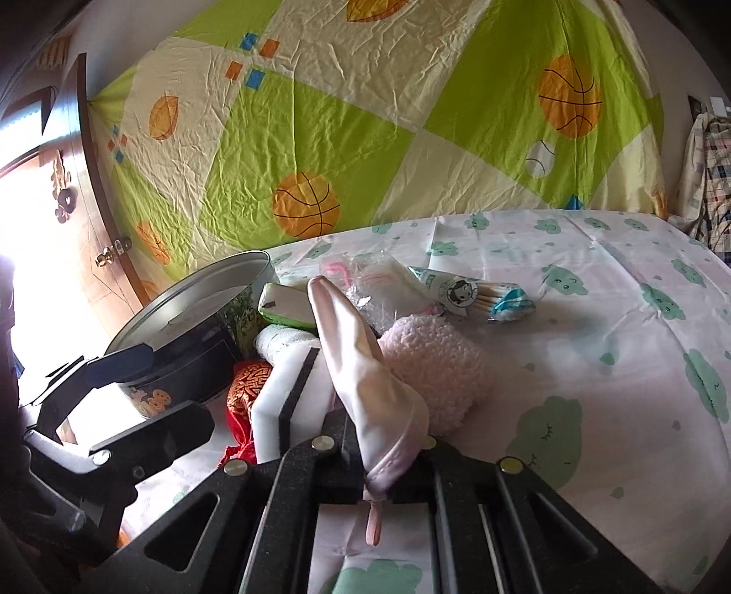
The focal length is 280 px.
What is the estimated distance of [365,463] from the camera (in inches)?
2.80

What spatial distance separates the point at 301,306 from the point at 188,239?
649 mm

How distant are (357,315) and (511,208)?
46.8 centimetres

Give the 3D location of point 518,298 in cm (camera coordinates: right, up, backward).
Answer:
(10.6, 1.1, -18.0)

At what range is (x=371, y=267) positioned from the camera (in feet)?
0.68

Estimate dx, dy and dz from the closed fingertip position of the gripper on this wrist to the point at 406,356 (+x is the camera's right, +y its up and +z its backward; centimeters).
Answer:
(2.0, 1.3, -2.5)

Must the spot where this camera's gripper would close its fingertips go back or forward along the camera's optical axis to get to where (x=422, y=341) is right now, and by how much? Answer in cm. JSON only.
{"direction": "forward", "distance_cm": 3.1}

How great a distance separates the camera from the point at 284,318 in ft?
0.65

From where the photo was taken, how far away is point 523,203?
427 millimetres

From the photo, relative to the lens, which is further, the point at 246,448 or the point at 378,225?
the point at 378,225

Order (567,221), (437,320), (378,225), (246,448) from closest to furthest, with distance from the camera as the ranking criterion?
(246,448) < (437,320) < (567,221) < (378,225)

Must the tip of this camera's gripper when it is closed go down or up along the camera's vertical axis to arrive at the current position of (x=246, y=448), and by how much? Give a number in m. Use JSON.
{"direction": "down", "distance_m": 0.037}

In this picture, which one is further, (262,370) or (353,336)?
(262,370)

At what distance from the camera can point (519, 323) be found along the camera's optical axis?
204 mm

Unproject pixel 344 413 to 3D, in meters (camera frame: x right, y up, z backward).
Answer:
(-0.008, -0.034, -0.092)

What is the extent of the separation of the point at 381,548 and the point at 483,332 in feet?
0.55

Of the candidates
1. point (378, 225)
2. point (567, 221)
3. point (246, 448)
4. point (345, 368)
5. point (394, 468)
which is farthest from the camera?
point (378, 225)

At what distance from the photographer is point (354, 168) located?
18.08 inches

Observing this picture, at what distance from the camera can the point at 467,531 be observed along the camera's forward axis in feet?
0.14

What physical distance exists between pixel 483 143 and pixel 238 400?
1.662ft

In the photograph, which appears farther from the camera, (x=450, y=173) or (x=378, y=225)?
(x=378, y=225)

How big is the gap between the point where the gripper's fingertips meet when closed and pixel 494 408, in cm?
8.0

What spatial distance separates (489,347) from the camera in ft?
0.64

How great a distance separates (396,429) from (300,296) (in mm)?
151

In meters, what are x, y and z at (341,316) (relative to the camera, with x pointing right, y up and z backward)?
(-0.010, -0.001, -0.108)

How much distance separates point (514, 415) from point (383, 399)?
10.9cm

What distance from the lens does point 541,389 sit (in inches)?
5.81
